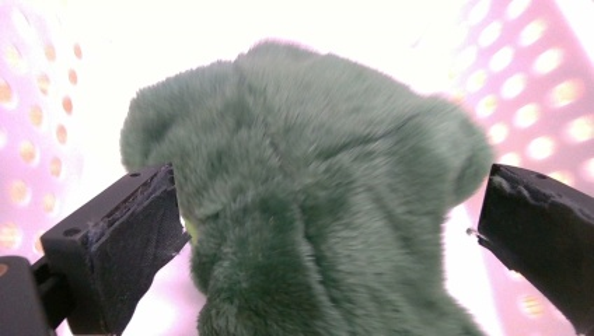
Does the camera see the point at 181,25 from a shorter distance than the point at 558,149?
No
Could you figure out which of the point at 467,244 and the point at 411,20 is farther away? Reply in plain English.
The more distant is the point at 411,20.
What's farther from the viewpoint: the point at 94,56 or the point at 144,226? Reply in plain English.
The point at 94,56 is further.
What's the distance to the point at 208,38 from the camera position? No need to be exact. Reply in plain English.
Close to 187 mm.
